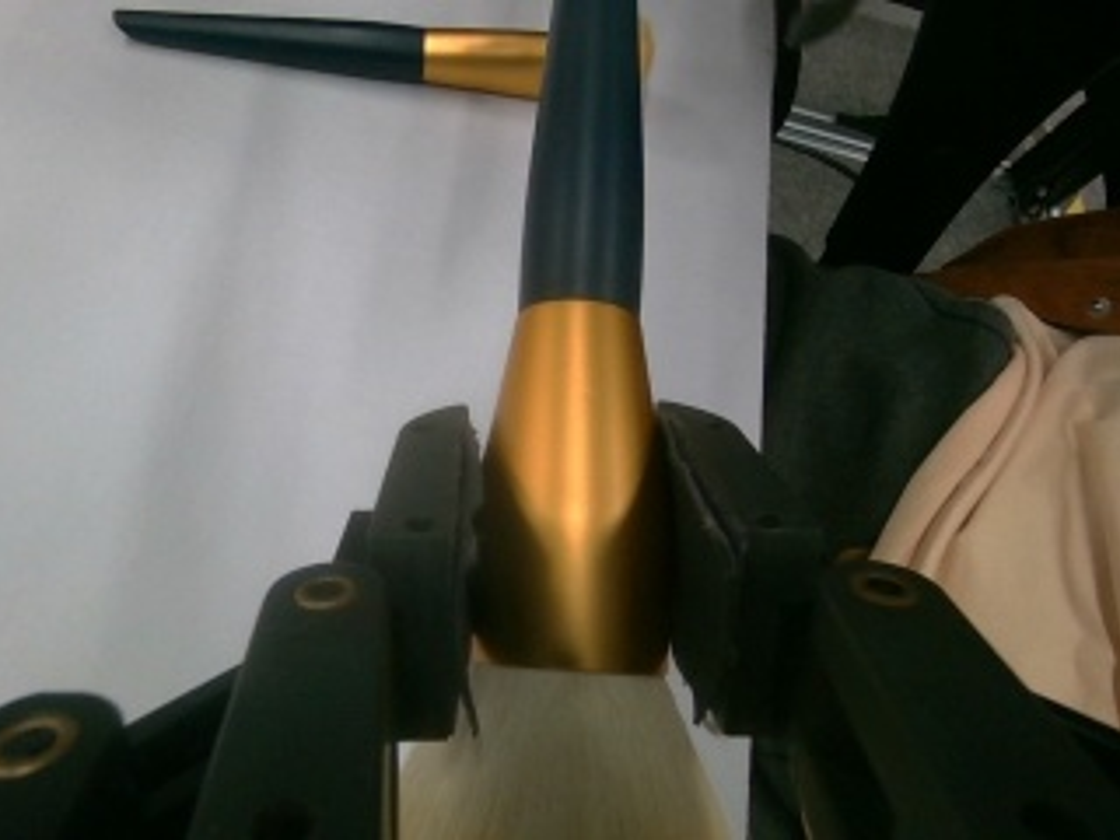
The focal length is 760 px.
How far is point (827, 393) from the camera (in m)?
0.325
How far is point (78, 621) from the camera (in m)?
0.174
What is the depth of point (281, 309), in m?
0.217
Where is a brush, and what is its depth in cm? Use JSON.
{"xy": [589, 789], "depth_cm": 7.0}
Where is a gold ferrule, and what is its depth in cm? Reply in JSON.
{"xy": [575, 565], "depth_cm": 7.6}
